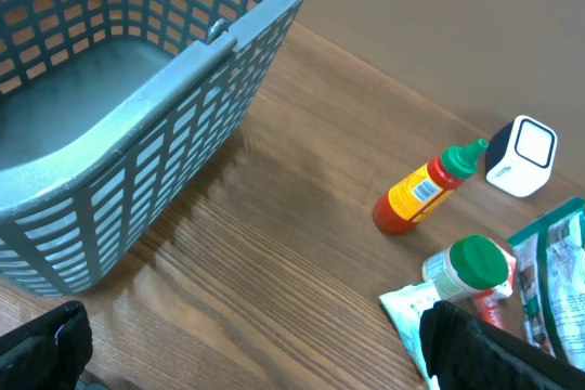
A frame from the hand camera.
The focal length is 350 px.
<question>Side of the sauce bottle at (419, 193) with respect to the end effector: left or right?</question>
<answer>Right.</answer>
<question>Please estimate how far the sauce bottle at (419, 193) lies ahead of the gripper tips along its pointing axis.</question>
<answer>Roughly 324mm.</answer>
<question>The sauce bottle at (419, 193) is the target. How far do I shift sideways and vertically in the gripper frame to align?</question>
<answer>Right: 198mm, down: 118mm.</answer>
